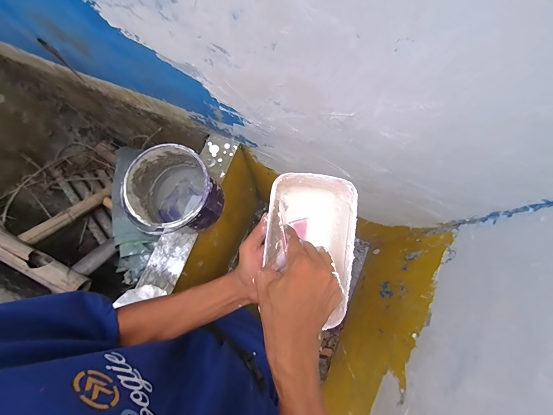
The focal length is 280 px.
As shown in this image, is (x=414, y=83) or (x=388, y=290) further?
(x=388, y=290)

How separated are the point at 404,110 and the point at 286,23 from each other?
0.661 ft

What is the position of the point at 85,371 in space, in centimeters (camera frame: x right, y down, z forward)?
(-16.4, 14.1, 24.4)

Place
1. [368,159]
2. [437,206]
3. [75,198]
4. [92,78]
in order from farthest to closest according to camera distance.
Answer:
[75,198] → [92,78] → [437,206] → [368,159]

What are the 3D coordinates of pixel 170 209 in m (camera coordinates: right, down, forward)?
(-0.292, 0.006, 0.778)

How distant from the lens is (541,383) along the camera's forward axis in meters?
0.391

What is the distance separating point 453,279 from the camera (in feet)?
2.210

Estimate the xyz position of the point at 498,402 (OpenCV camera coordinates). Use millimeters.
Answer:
(347, 304, 442)

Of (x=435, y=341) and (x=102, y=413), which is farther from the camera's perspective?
(x=435, y=341)

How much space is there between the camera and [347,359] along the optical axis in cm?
115.3

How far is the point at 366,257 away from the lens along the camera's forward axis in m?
1.447

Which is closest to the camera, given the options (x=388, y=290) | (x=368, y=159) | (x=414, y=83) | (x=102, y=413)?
(x=102, y=413)

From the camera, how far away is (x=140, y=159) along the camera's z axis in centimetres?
64.3

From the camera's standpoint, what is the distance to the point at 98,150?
1.486 m

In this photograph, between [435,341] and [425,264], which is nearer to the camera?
[435,341]

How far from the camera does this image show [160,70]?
0.606m

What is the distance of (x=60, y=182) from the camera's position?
4.135ft

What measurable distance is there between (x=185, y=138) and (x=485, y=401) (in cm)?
103.6

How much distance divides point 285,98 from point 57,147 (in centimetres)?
120.8

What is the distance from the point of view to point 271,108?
22.41 inches

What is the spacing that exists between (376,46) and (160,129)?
2.929 feet

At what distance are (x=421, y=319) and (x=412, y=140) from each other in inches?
20.00

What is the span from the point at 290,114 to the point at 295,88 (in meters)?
0.091
